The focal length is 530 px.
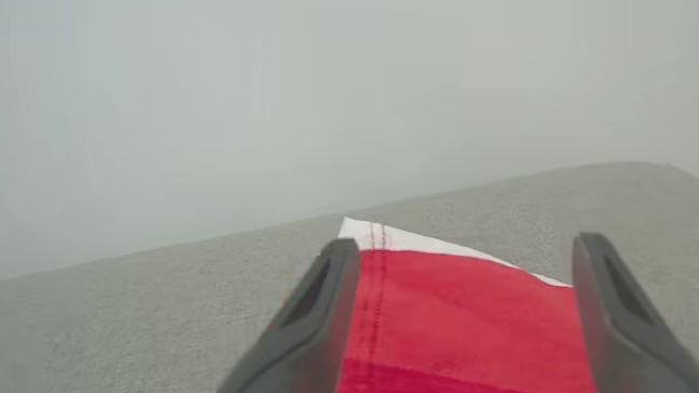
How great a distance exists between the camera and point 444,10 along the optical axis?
1.681ft

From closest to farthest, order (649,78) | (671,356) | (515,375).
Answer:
(671,356), (515,375), (649,78)

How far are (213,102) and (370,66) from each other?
0.508 ft

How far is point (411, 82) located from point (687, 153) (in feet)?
1.117

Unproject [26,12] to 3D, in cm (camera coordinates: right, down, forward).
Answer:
(-27.7, -16.0, 52.2)

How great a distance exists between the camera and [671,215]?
0.340 meters

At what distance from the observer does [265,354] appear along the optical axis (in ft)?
0.270

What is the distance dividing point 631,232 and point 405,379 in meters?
0.225

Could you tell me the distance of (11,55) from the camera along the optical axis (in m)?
0.539

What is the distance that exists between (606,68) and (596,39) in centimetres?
3.4

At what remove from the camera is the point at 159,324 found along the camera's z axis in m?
0.330

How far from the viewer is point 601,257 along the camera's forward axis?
0.091 metres

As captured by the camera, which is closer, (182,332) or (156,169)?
(182,332)

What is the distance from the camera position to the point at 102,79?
21.53 inches

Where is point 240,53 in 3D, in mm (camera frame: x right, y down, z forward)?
(-100, -134, 534)

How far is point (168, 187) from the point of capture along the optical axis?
59.6 cm

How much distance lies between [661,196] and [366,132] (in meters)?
0.301

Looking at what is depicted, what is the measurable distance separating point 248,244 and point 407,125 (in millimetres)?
236

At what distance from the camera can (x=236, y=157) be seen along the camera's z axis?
0.581 m

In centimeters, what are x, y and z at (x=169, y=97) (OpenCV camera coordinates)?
(-16.8, -9.3, 55.3)

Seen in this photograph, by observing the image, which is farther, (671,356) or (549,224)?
(549,224)

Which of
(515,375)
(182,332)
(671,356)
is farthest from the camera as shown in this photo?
(182,332)
